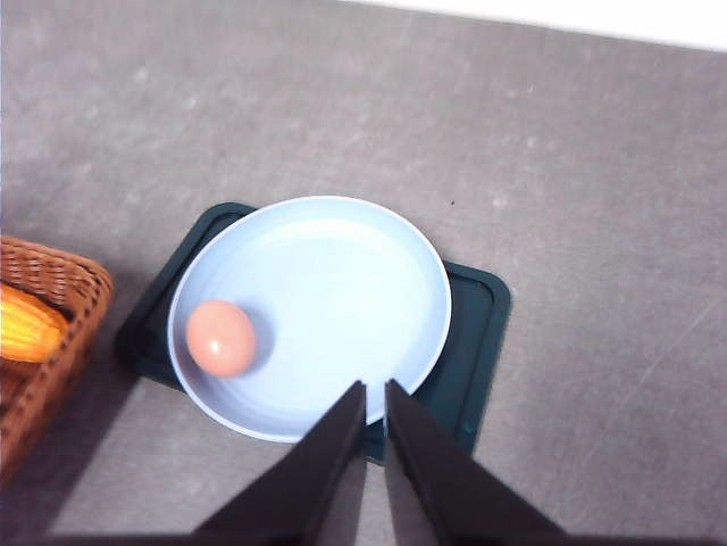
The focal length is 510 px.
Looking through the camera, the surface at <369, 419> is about 0.11 m away.
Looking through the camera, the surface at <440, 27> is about 0.61 m away.
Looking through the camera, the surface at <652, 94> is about 0.53 m away.
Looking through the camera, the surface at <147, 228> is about 0.45 m away.
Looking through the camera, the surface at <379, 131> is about 0.51 m away.
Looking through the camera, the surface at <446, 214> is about 0.45 m away.
